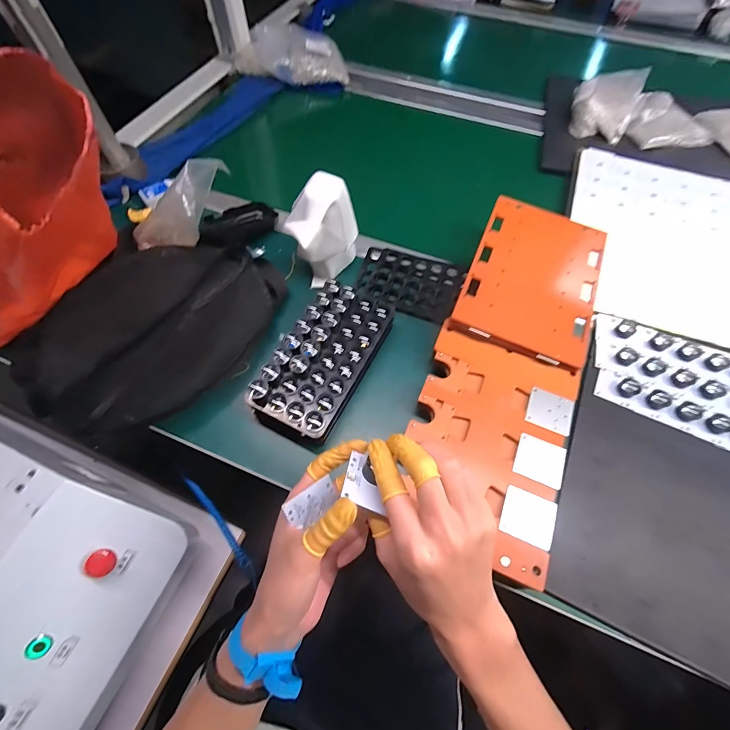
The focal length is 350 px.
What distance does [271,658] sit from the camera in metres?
0.262

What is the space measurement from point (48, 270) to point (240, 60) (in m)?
0.748

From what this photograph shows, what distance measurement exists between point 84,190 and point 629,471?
678 mm

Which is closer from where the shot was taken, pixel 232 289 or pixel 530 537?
pixel 530 537

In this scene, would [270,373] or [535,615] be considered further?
[535,615]

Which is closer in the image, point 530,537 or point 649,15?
point 530,537

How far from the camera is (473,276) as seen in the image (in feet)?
1.479

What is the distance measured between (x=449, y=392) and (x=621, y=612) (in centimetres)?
25.6

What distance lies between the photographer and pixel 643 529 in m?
0.366

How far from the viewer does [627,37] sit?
946mm

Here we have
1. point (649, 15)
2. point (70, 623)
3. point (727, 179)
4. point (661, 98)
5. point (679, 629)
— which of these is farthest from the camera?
point (649, 15)

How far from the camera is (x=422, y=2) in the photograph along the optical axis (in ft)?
3.284

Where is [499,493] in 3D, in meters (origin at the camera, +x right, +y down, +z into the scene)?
(0.135, 0.129, 0.354)

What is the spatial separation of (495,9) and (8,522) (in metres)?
1.549

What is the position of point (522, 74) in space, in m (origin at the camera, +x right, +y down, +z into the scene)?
(0.494, -0.915, 1.105)

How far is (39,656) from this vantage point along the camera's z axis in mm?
372

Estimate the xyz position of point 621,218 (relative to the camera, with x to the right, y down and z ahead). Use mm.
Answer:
(418, -238, 573)

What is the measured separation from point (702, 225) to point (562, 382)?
427 mm

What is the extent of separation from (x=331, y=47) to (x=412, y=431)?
0.877m

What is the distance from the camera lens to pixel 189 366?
0.423m

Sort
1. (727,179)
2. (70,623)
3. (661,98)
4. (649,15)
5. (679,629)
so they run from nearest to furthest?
(679,629) → (70,623) → (727,179) → (661,98) → (649,15)

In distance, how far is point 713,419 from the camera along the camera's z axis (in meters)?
0.405

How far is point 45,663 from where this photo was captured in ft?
1.232
